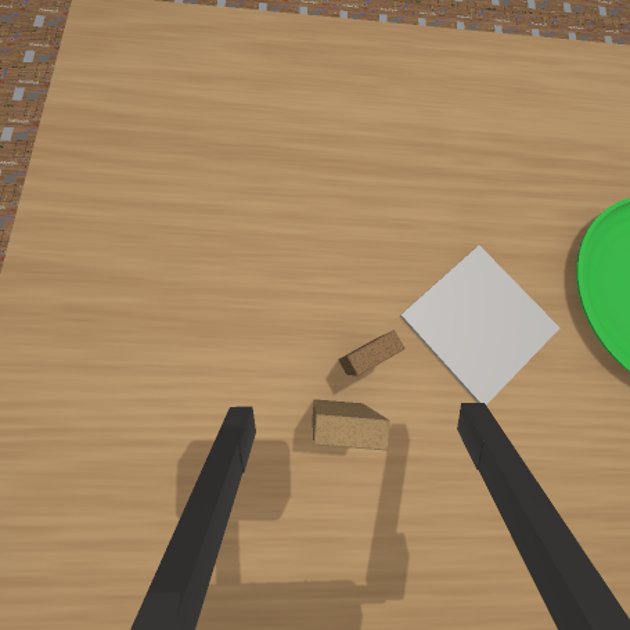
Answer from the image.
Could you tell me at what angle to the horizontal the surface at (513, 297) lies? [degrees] 0
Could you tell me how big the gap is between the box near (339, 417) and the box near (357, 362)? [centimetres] 2
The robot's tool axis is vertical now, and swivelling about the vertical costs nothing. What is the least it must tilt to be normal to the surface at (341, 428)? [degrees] 0
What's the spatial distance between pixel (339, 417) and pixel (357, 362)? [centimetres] 4
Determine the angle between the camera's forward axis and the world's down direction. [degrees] 10
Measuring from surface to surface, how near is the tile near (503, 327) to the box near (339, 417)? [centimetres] 7
